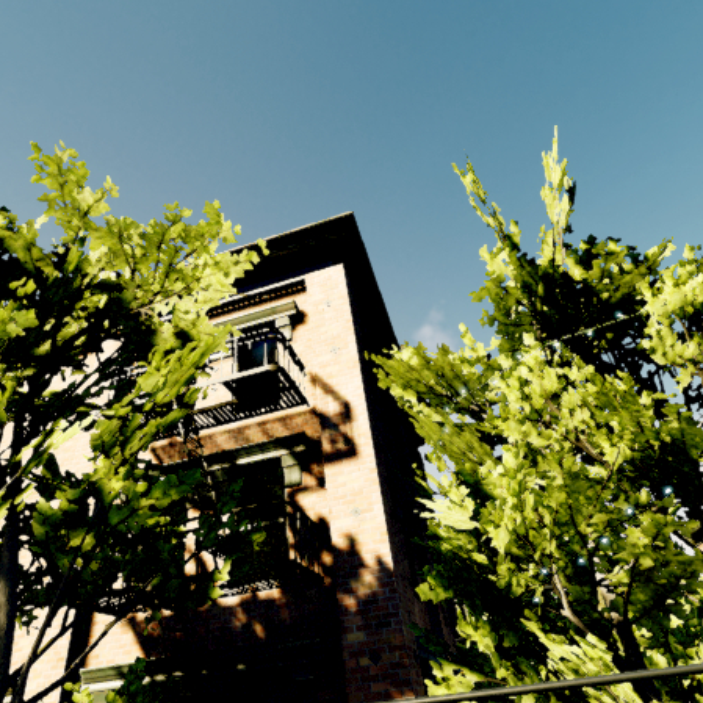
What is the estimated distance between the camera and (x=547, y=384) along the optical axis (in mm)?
5828

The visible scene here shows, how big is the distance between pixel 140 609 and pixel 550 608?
6.01 m

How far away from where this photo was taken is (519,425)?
5.34m

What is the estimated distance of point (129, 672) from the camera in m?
5.66

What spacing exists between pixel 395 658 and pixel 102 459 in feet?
15.6

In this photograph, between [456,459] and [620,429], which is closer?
[620,429]

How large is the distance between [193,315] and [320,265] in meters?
5.65

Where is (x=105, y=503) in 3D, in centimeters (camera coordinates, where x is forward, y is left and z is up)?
(374, 189, -116)

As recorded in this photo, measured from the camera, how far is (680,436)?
5011 millimetres

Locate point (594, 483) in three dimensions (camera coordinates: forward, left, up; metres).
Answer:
(6.15, -2.86, -1.56)

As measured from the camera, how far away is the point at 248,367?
10.0 m

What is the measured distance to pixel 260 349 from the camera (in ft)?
33.5

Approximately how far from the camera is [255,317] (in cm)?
1031

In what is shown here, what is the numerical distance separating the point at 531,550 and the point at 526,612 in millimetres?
570

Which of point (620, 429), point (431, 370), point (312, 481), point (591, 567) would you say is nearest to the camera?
point (591, 567)

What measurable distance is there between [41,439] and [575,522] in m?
4.94

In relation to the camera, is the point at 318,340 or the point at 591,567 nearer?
the point at 591,567

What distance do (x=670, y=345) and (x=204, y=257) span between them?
4.96 m

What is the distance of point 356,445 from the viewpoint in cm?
810

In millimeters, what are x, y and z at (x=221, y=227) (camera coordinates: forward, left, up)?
(5161, 1373, 1297)

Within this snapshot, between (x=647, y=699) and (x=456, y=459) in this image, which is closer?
(x=647, y=699)

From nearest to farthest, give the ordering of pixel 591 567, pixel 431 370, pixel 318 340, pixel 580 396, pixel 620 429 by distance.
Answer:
pixel 591 567 → pixel 620 429 → pixel 580 396 → pixel 431 370 → pixel 318 340

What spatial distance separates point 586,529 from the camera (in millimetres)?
4840
